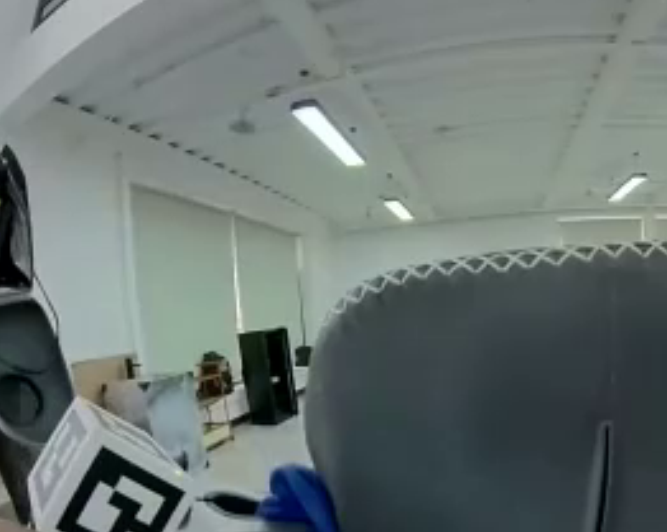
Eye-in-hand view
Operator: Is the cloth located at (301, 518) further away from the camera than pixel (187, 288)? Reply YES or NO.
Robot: NO
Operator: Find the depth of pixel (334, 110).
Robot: Roughly 11.4 feet.
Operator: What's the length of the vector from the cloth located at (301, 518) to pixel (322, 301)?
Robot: Roughly 19.3 feet.
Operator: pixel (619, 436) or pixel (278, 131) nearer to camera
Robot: Pixel (619, 436) is closer to the camera.
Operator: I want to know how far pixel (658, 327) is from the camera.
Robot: That's 0.4 feet.
